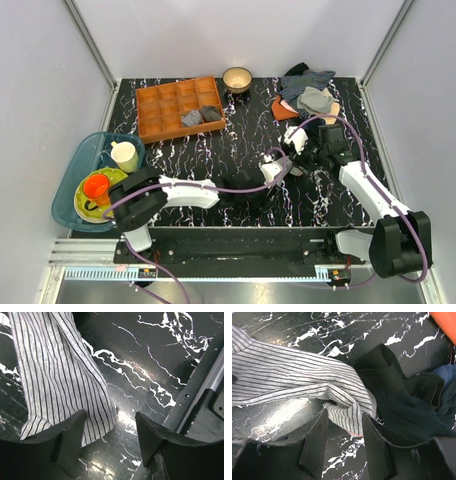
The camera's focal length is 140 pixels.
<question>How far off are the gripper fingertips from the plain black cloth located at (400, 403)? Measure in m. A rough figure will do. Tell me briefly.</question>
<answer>About 0.10 metres straight-line.</answer>
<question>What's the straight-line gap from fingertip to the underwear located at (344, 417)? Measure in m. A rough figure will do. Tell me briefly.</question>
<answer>Roughly 0.03 metres.</answer>
